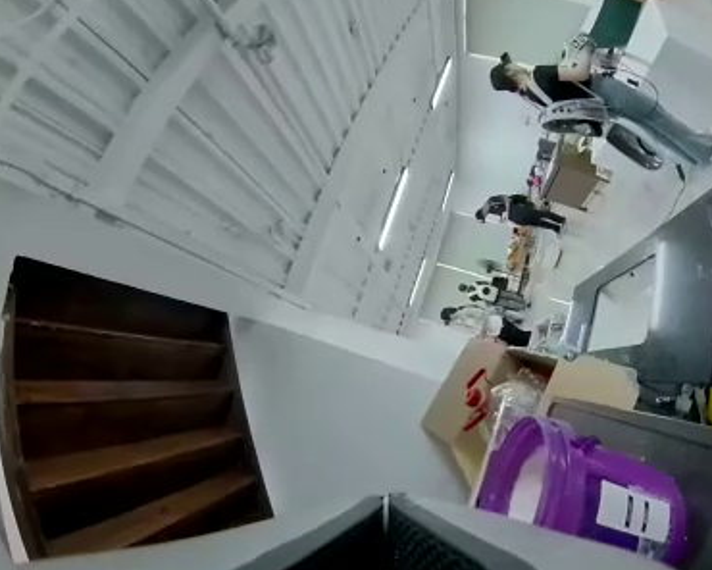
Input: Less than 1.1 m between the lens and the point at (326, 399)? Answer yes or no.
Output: no
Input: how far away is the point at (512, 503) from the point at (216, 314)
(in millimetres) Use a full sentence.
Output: The segment joining the point at (216, 314) and the point at (512, 503) has a length of 1891 mm.
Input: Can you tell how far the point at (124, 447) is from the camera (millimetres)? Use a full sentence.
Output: Measured from the camera, the point at (124, 447) is 935 mm away.
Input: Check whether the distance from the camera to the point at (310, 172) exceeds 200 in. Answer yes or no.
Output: no
